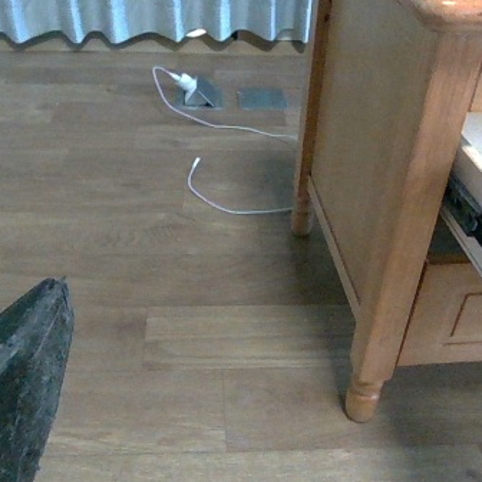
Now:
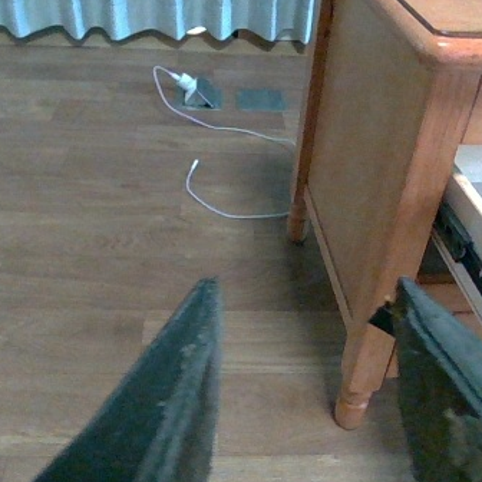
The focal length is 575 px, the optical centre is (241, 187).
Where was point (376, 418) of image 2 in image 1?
[388, 409]
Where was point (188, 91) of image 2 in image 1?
[188, 91]
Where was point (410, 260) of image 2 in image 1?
[420, 238]
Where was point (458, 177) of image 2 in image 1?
[466, 148]
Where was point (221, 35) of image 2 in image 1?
[220, 36]
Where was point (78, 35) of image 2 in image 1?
[77, 39]
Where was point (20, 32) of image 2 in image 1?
[19, 38]
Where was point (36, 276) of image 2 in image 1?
[36, 275]
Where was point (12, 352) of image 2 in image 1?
hidden
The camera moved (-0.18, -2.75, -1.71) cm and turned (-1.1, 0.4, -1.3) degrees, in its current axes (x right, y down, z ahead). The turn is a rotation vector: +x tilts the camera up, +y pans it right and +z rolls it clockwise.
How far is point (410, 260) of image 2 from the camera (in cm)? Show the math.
Same point in image 1: (420, 238)
Lens distortion: small
With the camera's turn undone = (420, 238) rotated by (1.1, -0.4, 1.3) degrees = (414, 231)
Disparity in y = 231 − 260 = -29 px
Pixels from centre = 231 − 187 = 44 px
Depth = (focal length × move down − pixels from centre × move ahead) / disparity = (575 × (-2.75) − 44 × (-1.71)) / (-29) = (-1581.25 − (-75.24)) / (-29) = -1506.01 / (-29) = 51.9 cm
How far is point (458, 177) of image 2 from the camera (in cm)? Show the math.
Same point in image 1: (466, 148)
Lens distortion: small
With the camera's turn undone = (466, 148) rotated by (1.1, -0.4, 1.3) degrees = (463, 142)
Disparity in y = 142 − 177 = -35 px
Pixels from centre = 142 − 187 = -45 px
Depth = (focal length × move down − pixels from centre × move ahead) / disparity = (575 × (-2.75) − (-45) × (-1.71)) / (-35) = (-1581.25 − 76.95) / (-35) = -1658.2 / (-35) = 47.4 cm
